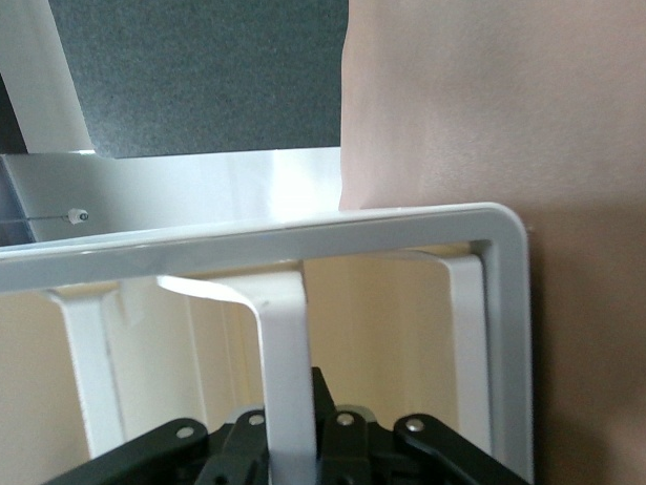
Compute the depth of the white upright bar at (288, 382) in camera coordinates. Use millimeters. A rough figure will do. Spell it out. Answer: One hundred thirteen millimetres
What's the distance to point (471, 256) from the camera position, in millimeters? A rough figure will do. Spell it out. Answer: One hundred forty-six millimetres
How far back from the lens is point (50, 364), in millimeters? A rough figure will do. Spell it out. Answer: Two hundred one millimetres
